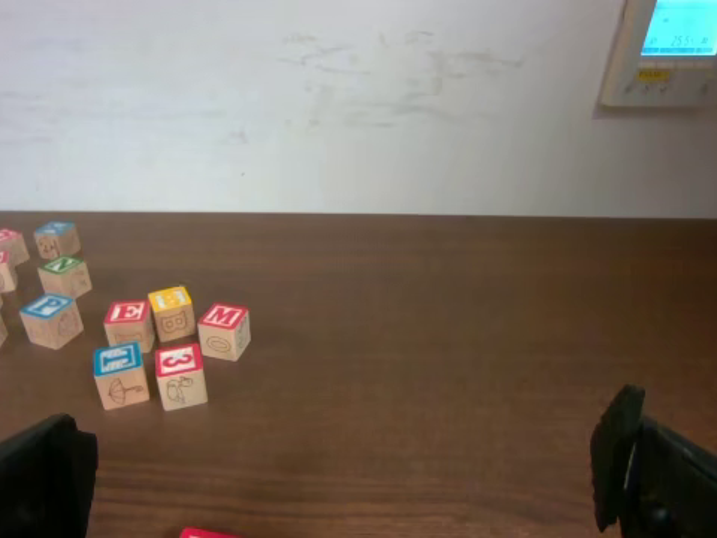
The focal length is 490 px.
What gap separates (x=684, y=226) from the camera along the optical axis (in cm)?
64.1

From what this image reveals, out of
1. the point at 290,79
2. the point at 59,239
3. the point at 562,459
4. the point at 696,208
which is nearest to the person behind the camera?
the point at 562,459

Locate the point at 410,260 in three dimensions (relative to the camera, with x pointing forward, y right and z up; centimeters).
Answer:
(52.7, 5.4, 0.9)

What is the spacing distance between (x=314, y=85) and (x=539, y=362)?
0.378 m

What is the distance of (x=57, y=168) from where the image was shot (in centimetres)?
57.7

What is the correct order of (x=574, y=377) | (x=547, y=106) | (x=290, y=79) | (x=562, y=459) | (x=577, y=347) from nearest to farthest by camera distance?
1. (x=562, y=459)
2. (x=574, y=377)
3. (x=577, y=347)
4. (x=290, y=79)
5. (x=547, y=106)

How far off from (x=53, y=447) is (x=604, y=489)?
9.9 centimetres

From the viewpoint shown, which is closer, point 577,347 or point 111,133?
point 577,347

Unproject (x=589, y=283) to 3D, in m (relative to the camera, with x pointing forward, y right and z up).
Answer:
(0.503, 0.229, -0.014)

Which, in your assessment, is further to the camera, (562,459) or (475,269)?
(475,269)

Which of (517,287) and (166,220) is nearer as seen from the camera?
(517,287)

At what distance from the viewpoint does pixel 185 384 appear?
12.49 inches

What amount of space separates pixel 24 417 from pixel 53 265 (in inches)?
6.51

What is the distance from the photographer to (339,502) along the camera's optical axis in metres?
0.272

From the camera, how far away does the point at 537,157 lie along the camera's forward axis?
611mm

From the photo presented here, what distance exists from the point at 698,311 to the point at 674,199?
0.788 feet

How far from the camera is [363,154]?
0.596 m

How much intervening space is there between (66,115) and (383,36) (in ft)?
1.250

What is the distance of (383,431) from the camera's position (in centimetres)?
31.9

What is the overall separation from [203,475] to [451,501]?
14.4 cm

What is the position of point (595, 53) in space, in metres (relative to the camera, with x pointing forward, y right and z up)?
(0.556, 0.261, 0.240)

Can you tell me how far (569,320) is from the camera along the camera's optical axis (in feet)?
1.459

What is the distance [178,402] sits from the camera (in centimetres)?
32.2
